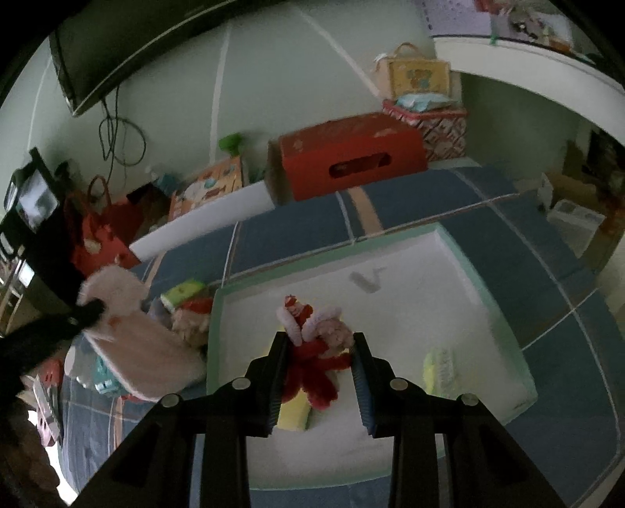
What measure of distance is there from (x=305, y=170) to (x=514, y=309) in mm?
460

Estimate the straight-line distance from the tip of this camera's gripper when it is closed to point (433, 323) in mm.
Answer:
147

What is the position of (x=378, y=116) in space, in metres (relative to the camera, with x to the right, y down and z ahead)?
(0.180, -0.466, 0.573)

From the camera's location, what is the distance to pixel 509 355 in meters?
0.160

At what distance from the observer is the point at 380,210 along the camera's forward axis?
352 mm

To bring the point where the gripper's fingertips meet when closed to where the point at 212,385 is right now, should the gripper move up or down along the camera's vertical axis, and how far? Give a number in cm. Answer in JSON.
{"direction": "down", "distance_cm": 7.6}

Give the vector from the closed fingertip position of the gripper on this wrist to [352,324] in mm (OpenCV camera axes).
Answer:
(36, 14, 113)

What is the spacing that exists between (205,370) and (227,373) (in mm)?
30

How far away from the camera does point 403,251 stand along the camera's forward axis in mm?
278

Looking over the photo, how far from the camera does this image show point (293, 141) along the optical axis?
0.554 meters

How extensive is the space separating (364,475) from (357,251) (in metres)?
0.233

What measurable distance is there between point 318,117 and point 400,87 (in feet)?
0.868

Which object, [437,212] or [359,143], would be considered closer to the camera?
[437,212]

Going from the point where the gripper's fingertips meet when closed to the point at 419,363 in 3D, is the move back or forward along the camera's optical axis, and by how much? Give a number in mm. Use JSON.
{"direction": "forward", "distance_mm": 69}

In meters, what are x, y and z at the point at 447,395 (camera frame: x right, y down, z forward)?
(0.092, 0.084, 0.136)

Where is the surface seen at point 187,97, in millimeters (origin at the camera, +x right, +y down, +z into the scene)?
(-383, -529, 488)

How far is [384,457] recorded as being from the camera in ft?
0.504

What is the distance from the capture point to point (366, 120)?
0.558 metres

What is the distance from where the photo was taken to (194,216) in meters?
0.464

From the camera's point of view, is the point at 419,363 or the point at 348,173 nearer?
the point at 419,363

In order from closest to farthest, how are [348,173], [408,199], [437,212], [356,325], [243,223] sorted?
[356,325], [437,212], [408,199], [243,223], [348,173]

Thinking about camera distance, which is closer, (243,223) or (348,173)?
(243,223)

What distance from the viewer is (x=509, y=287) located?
209 millimetres

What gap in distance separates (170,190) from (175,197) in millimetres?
132

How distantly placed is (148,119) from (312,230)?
2.240 feet

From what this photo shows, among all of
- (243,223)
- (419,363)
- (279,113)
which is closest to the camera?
(419,363)

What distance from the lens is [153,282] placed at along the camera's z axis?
0.399 m
